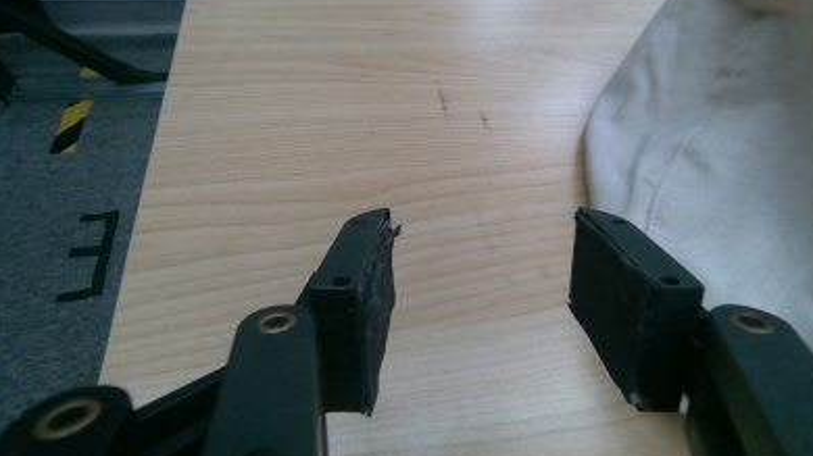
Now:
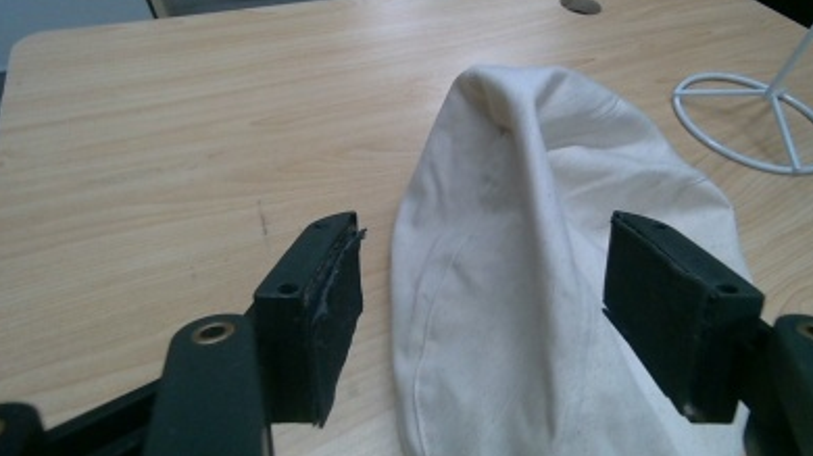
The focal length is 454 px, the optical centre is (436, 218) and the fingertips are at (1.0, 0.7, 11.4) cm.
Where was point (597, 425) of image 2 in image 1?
out of view
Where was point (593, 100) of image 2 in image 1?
out of view
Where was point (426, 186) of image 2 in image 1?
[636, 81]
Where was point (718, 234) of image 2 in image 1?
out of view
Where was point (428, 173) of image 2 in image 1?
[641, 67]
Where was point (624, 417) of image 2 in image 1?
out of view
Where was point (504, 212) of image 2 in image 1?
[750, 105]
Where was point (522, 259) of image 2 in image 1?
[787, 147]
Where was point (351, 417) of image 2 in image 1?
[540, 297]
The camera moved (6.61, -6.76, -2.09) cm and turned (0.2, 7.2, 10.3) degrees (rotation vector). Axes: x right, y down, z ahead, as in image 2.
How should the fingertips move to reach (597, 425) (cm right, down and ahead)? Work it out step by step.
In image 1: out of view, so can't triangulate
Depth ≈ 15.8 cm
Right of the camera = (x − centre x) × depth ÷ focal length = (597 − 436) × 15.8 ÷ 454 = 5.6 cm
Down from the camera = (y − centre y) × depth ÷ focal length = (425 − 218) × 15.8 ÷ 454 = 7.2 cm
Offset = (right, down, depth) − fingertips = (5.6, 7.2, 15.8) − (1.0, 0.7, 11.4) = (4.6, 6.5, 4.4) cm
Is that point where the fingertips would close? no
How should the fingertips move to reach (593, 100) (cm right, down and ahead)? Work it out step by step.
In image 1: out of view, so can't triangulate
Depth ≈ 23.8 cm
Right of the camera = (x − centre x) × depth ÷ focal length = (593 − 436) × 23.8 ÷ 454 = 8.2 cm
Down from the camera = (y − centre y) × depth ÷ focal length = (100 − 218) × 23.8 ÷ 454 = -6.2 cm
Offset = (right, down, depth) − fingertips = (8.2, -6.2, 23.8) − (1.0, 0.7, 11.4) = (7.2, -6.9, 12.4) cm
Is that point where the fingertips would close? no
